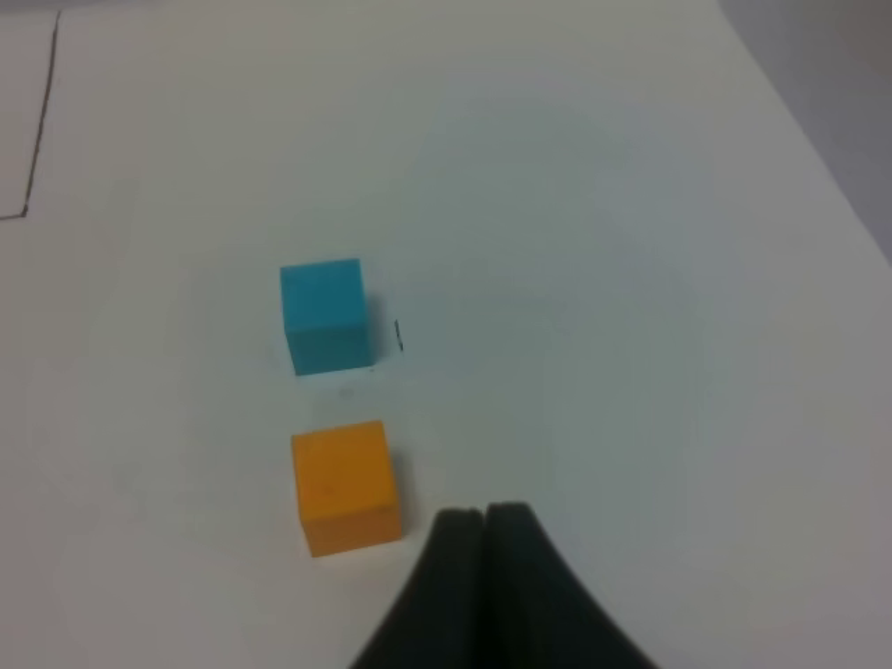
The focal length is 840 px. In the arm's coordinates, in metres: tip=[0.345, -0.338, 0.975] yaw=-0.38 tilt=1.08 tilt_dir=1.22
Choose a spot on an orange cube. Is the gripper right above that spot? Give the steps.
Orange cube: pixel (349, 501)
Spot straight below the gripper: below the image
Offset right in the image ≈ -0.053 m
Offset up in the image ≈ 0.114 m
Image right, in the arm's axes = (cos(yaw), sin(yaw)) = (cos(-0.38), sin(-0.38)) = (0.929, -0.371)
Image up, in the arm's axes = (-sin(yaw), cos(yaw)) = (0.371, 0.929)
Move = offset right × image right + offset up × image up = -0.053 × (0.929, -0.371) + 0.114 × (0.371, 0.929) = (-0.007, 0.126) m
Goal = tip + move = (0.345, -0.338) + (-0.007, 0.126) = (0.338, -0.212) m
Length of the move = √((-0.007)² + 0.126²) = 0.126 m
Lined up (within 0.02 m)? 0.126 ≥ 0.02, so no
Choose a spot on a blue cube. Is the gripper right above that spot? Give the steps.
Blue cube: pixel (324, 298)
Spot straight below the gripper: below the image
Offset right in the image ≈ -0.072 m
Offset up in the image ≈ 0.221 m
Image right, in the arm's axes = (cos(yaw), sin(yaw)) = (cos(-0.38), sin(-0.38)) = (0.929, -0.371)
Image up, in the arm's axes = (-sin(yaw), cos(yaw)) = (0.371, 0.929)
Move = offset right × image right + offset up × image up = -0.072 × (0.929, -0.371) + 0.221 × (0.371, 0.929) = (0.015, 0.232) m
Goal = tip + move = (0.345, -0.338) + (0.015, 0.232) = (0.360, -0.106) m
Length of the move = √(0.015² + 0.232²) = 0.232 m
Lined up (within 0.02 m)? 0.232 ≥ 0.02, so no
